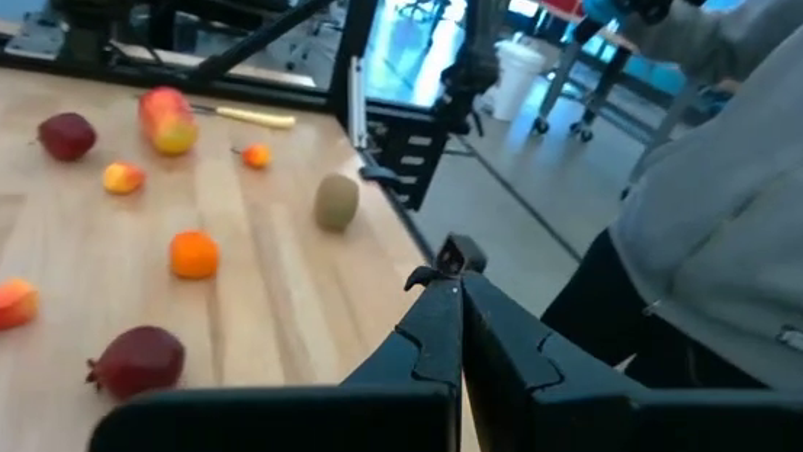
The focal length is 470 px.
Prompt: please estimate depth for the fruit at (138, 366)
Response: 27.6 cm

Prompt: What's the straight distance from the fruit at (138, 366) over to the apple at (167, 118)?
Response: 33.8 cm

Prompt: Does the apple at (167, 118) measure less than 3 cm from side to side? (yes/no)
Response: no

